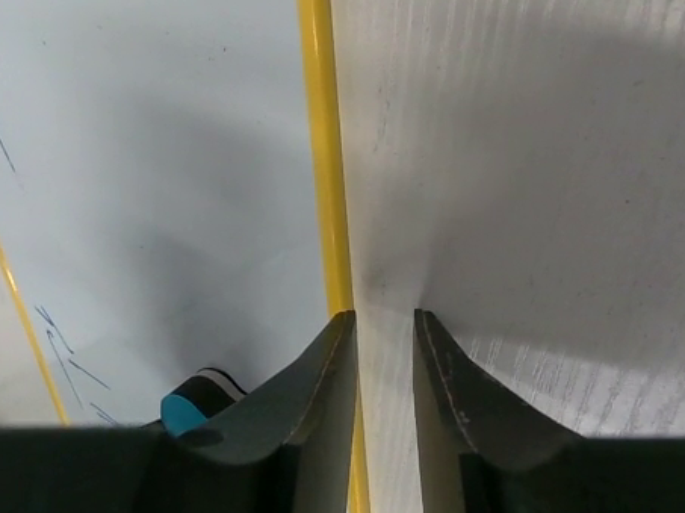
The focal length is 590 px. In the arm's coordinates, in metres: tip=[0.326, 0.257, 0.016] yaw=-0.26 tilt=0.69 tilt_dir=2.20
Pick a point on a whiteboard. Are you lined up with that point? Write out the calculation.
Whiteboard: at (109, 29)
Going straight down, the gripper lands at: (400, 311)
Offset right in the image ≈ -0.100 m
Offset up in the image ≈ 0.065 m
Image right, in the arm's axes = (cos(yaw), sin(yaw)) = (cos(-0.26), sin(-0.26)) = (0.966, -0.257)
Image up, in the arm's axes = (-sin(yaw), cos(yaw)) = (0.257, 0.966)
Move = offset right × image right + offset up × image up = -0.100 × (0.966, -0.257) + 0.065 × (0.257, 0.966) = (-0.080, 0.088) m
Target = tip + move = (0.326, 0.257) + (-0.080, 0.088) = (0.246, 0.345) m
Distance to move = √((-0.080)² + 0.088²) = 0.119 m
Lined up (within 0.02 m)? 0.119 ≥ 0.02, so no
